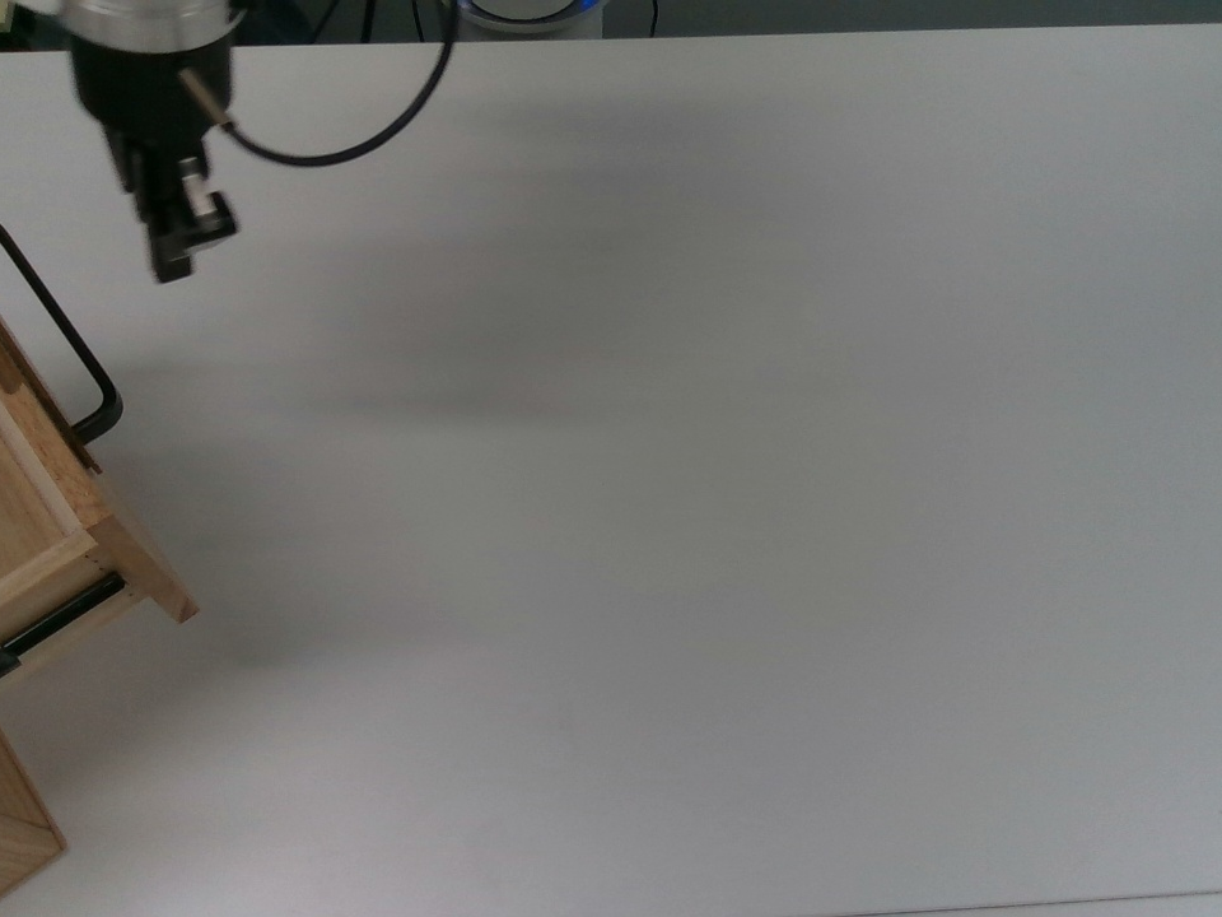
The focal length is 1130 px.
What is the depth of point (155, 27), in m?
0.492
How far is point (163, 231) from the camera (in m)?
0.623
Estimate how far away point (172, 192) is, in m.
0.580
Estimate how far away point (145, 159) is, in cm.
57.3
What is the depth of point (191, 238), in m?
0.575
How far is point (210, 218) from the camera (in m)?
0.577
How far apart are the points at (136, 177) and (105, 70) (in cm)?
8.2
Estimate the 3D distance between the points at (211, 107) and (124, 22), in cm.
6.8
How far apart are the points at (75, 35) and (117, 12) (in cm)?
4.5
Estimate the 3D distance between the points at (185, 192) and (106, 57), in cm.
8.1
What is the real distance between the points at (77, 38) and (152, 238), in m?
0.142
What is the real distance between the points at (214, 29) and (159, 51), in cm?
4.3
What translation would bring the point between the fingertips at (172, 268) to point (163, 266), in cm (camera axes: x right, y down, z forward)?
0.1, 0.2, -1.5
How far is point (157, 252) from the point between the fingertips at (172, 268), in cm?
2.6
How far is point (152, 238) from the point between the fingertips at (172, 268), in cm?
3.4
